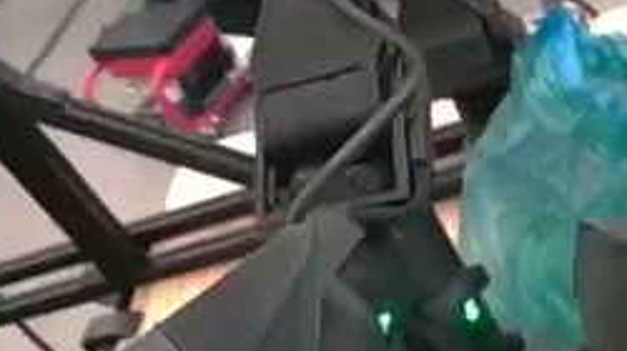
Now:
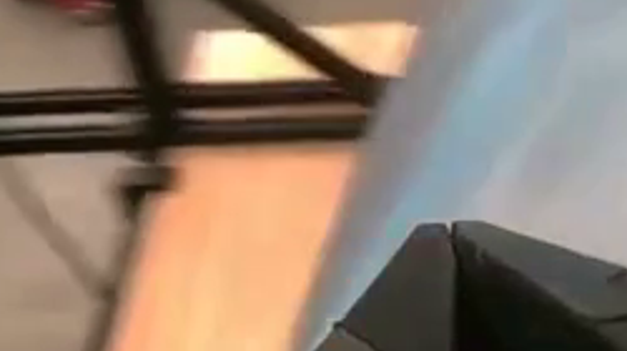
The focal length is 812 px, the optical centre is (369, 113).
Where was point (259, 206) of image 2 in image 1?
hidden
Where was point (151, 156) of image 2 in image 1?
[127, 299]
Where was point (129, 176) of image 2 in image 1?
[96, 328]
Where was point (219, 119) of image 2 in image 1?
[177, 247]
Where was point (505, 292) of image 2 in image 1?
on the gripper
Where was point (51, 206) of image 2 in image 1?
hidden
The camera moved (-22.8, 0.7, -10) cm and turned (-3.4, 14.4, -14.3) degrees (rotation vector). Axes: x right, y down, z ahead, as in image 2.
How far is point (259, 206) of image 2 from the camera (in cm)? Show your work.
Match in image 1: hidden, so can't triangulate
Depth by eye ≈ 70.5 cm
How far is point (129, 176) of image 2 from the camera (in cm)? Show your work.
Match in image 1: (96, 328)
Lens distortion: small
Without the rotation = (96, 328) rotated by (3.4, -14.4, 14.3) degrees = (-198, 193)
Parallax in x = -198 - 129 = -327 px
Pixels from centre = -198 - 369 = -567 px
Depth = (focal length * move right - pixels from centre * move ahead) / parallax = (812 * (-22.8) - (-567) * (-10)) / (-327) = (-18513.6 - 5670) / (-327) = -24183.6 / (-327) = 74.0 cm
